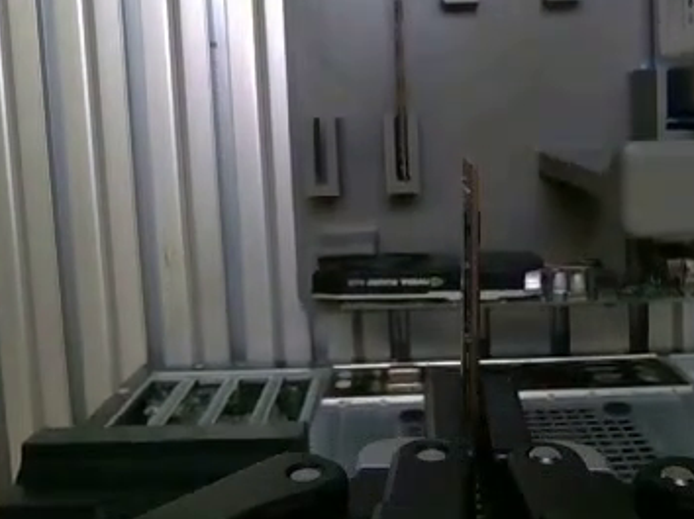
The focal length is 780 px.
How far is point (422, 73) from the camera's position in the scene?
351 millimetres

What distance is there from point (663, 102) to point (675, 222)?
112 millimetres

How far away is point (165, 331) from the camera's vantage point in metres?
0.388

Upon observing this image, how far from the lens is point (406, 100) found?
354 millimetres

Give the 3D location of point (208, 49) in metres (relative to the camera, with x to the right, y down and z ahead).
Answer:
(-0.064, -0.099, 0.362)

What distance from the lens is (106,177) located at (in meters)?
0.376

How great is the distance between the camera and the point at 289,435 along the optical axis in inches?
9.96

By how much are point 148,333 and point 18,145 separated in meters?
0.108

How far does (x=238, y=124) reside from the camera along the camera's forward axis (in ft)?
1.207

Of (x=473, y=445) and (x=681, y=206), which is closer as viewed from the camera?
(x=473, y=445)

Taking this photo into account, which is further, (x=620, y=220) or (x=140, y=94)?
(x=140, y=94)

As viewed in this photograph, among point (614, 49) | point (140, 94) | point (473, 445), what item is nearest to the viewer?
point (473, 445)

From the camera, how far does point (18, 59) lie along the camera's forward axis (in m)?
0.369

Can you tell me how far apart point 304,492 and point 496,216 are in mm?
267

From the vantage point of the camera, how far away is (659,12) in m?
0.325

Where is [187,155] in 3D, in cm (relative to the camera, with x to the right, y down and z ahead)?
(-7.5, -5.0, 37.2)

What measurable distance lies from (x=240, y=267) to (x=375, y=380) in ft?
0.280

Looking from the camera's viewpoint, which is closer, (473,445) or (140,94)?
(473,445)

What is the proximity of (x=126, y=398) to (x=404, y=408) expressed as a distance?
12.2cm

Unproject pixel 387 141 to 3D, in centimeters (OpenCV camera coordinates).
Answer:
(1.9, -5.4, 35.0)

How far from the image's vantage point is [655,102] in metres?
0.314

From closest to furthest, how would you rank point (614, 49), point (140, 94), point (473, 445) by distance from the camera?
1. point (473, 445)
2. point (614, 49)
3. point (140, 94)

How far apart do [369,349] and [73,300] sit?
0.145 metres
